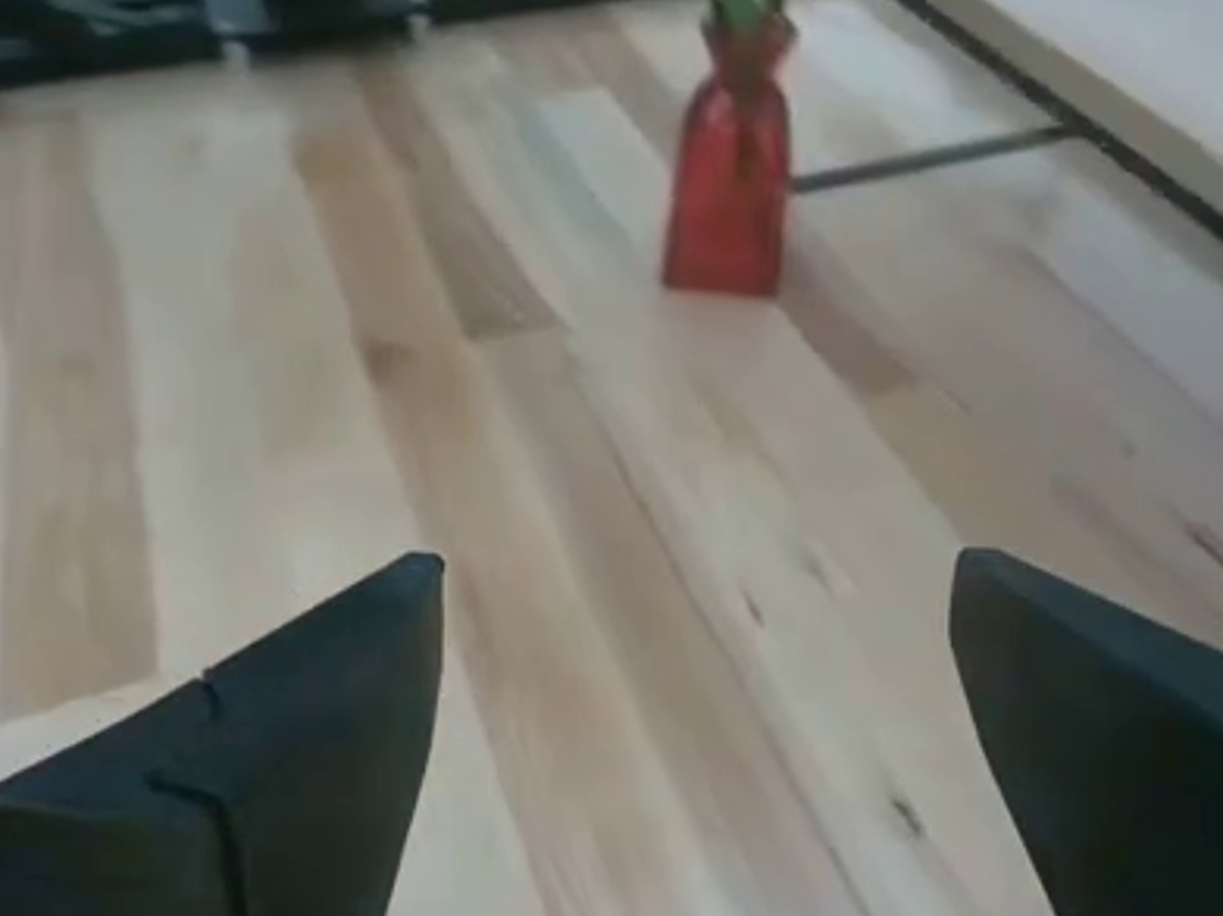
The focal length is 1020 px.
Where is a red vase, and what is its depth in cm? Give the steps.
Position in the image: (730, 192)
Endpoints: (719, 292), (745, 31)
Size in the image = sqrt((745 - 719)^2 + (292 - 31)^2) = 262 px
True size ≈ 11.0 cm
Distance = focal length * true size / size in the image = 1020 * 11.0 / 262 = 42.8 cm
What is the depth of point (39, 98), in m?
0.551
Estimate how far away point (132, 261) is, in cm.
45.1
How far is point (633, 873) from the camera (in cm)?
26.9
